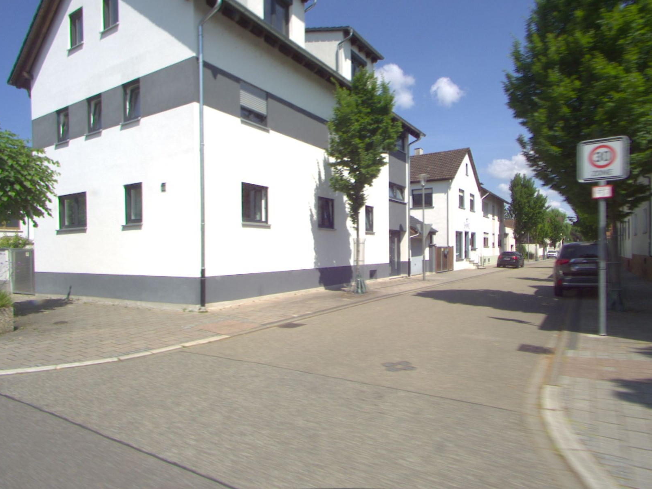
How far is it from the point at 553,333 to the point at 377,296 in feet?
21.2

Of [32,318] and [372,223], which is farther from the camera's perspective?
[372,223]

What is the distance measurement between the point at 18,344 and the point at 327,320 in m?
5.82

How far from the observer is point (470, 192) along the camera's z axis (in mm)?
33240

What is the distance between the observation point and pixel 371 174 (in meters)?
12.4

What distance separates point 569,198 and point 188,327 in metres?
9.10

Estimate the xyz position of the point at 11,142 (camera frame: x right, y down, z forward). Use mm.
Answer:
(-7190, -2236, 9485)

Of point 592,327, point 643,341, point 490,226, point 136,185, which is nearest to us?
point 643,341

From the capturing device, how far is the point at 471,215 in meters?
33.1

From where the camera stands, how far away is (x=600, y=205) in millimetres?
8342

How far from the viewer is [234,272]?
11259mm

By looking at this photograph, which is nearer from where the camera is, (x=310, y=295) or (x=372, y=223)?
(x=310, y=295)

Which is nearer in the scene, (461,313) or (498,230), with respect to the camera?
(461,313)

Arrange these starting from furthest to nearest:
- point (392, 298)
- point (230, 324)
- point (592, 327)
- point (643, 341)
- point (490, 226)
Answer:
point (490, 226) > point (392, 298) > point (230, 324) > point (592, 327) > point (643, 341)

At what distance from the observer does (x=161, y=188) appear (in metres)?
11.1

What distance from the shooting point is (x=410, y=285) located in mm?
16941

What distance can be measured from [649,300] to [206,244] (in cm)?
1222

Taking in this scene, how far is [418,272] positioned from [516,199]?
935 inches

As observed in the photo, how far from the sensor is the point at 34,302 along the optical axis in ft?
43.9

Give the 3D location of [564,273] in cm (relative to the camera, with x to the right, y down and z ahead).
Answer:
(712, 82, 1168)

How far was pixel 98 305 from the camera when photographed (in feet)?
39.7

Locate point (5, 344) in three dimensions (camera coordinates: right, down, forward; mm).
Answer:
(-5795, 1739, 7446)

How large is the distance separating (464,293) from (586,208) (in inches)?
221
